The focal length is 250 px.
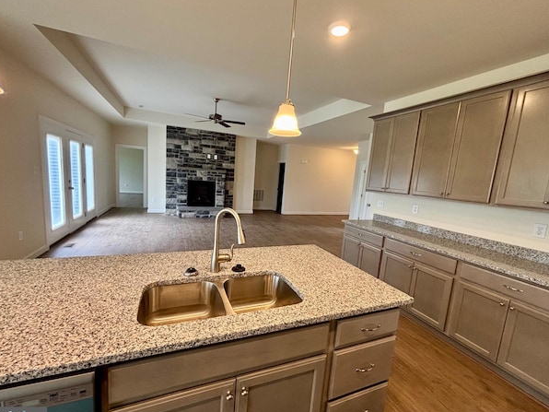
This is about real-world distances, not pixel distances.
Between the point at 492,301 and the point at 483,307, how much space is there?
3.8 inches

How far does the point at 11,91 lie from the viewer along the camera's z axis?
10.1ft

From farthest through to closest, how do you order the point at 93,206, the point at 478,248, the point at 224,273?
the point at 93,206 > the point at 478,248 > the point at 224,273

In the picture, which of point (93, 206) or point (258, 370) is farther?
point (93, 206)

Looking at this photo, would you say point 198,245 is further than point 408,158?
Yes

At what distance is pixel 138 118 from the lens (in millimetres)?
6913

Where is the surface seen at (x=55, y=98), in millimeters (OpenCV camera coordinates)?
(-3766, -1848, 4241)

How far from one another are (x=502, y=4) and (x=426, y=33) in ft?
1.54

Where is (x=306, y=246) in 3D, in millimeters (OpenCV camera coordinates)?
(268, 348, 2130)

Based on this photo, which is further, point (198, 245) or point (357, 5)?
point (198, 245)

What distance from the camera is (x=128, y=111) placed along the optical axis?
22.2 ft

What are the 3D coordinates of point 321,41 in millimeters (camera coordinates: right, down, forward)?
(416, -1477, 2282)

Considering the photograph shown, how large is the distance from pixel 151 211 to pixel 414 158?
7606 mm

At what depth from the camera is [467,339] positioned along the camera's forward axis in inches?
86.8

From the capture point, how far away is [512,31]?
1.96 meters

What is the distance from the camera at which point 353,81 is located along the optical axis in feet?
10.2

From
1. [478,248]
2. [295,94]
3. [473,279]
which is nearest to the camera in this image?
[473,279]

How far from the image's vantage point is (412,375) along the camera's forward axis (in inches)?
77.5

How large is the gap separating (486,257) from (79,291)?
298cm

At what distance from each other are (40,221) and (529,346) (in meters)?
5.91

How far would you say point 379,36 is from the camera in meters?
2.15

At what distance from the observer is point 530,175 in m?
2.13

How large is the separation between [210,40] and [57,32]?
1.91 metres
